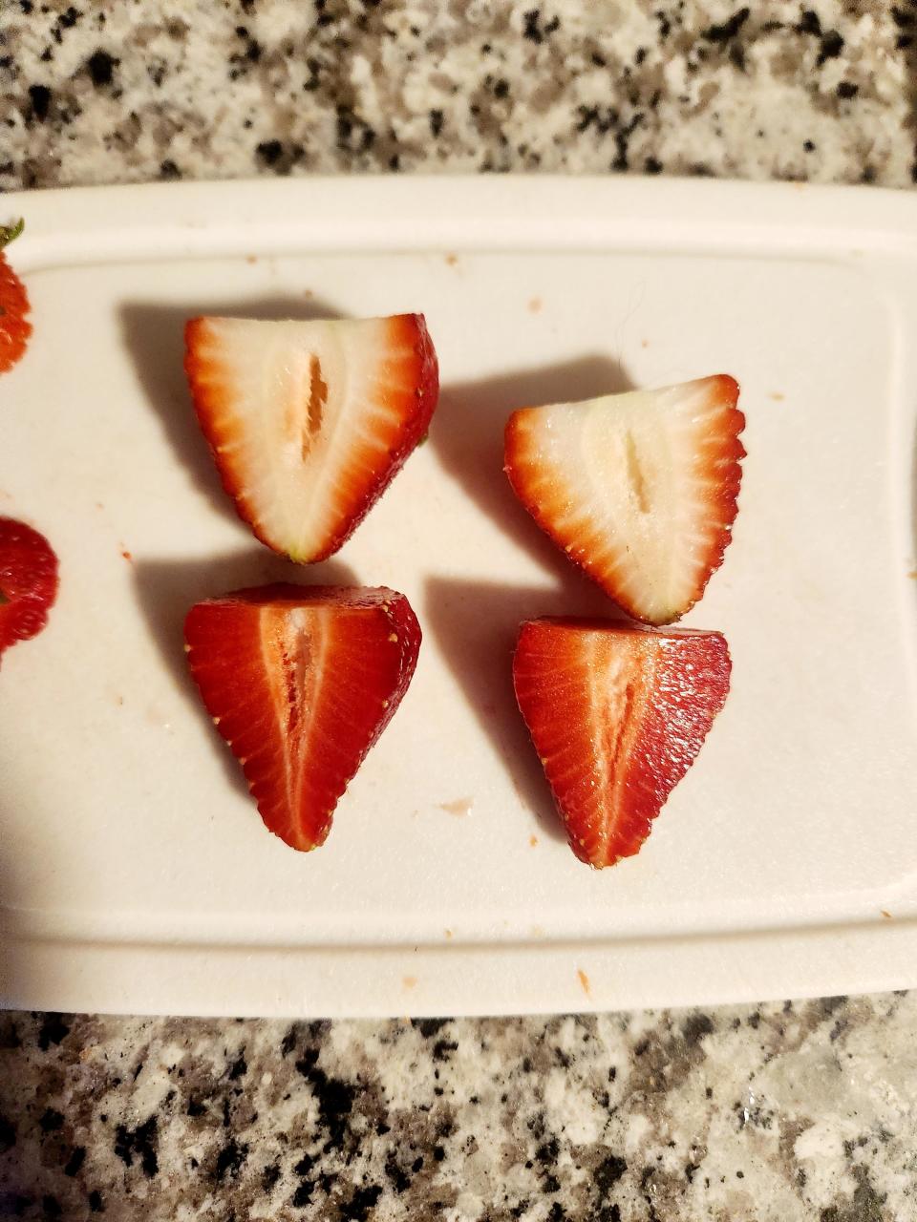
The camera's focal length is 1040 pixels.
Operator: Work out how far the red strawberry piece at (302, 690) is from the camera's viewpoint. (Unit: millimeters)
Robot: 138 millimeters
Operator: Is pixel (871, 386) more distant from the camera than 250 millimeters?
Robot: nope
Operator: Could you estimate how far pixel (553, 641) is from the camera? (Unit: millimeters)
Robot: 140 millimeters
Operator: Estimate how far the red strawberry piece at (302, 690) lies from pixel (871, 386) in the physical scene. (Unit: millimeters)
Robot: 95 millimeters
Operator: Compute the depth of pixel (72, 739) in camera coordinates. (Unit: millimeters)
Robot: 149 millimeters
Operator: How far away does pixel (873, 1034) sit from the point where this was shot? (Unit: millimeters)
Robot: 155 millimeters
